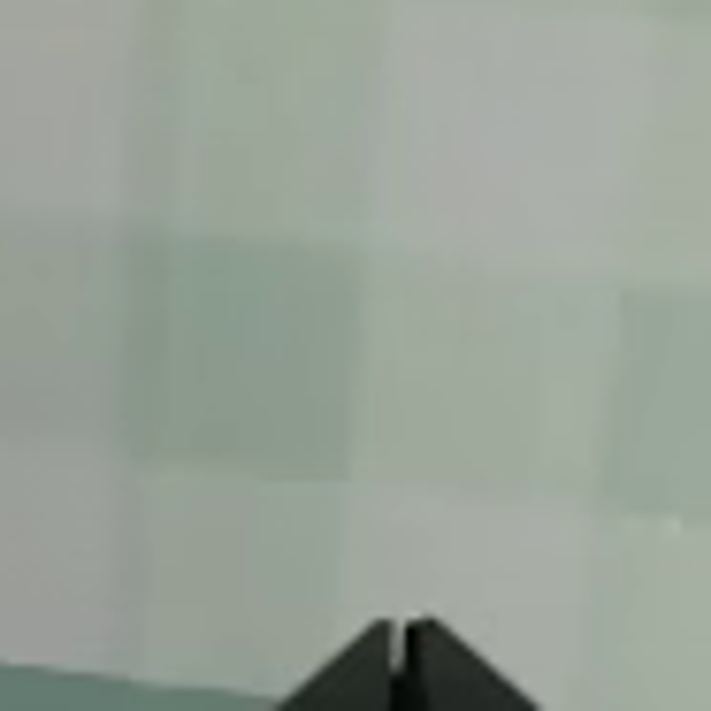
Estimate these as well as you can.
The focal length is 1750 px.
Depth to pixel x=294, y=332, please. Roughly is fine.
Approximately 299 mm.
Tell me if pixel x=172, y=470 is nearer to the camera than 200 mm. True or false?
False
Tell me the distance from the viewpoint to pixel x=309, y=493. Roughly is fine.
About 306 mm.
Estimate the camera's range to pixel x=80, y=126. Roughly is fine.
Around 293 mm.
Pixel x=49, y=546: more than 220 mm from the lens or not? True or false?
True
Where along the depth axis is pixel x=95, y=699, counting from the camera? Roughly is fine.
Estimated at 326 mm.
How much distance separates the camera from pixel x=707, y=393? Roughly is fine.
The depth is 294 mm.
